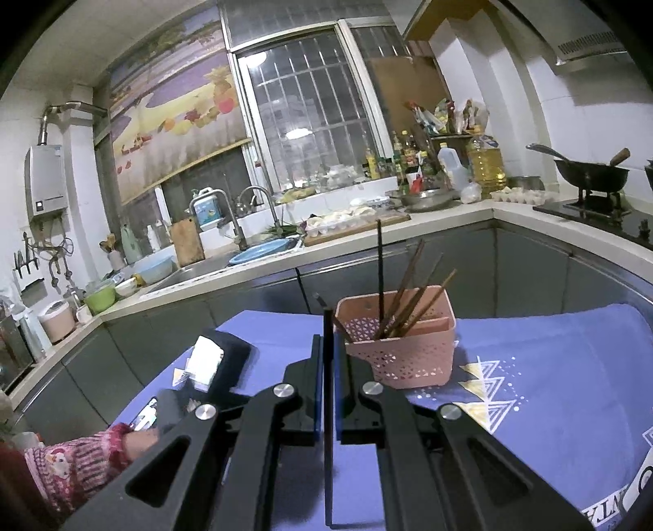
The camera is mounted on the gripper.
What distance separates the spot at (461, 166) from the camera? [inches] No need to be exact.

38 inches.

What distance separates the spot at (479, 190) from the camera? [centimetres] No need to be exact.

89 centimetres.

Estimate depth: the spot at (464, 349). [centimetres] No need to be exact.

37 centimetres.

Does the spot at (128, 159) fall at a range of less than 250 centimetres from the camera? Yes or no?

Yes.

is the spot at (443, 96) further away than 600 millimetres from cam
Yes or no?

Yes.

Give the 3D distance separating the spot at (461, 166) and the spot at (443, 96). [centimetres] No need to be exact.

60 centimetres.

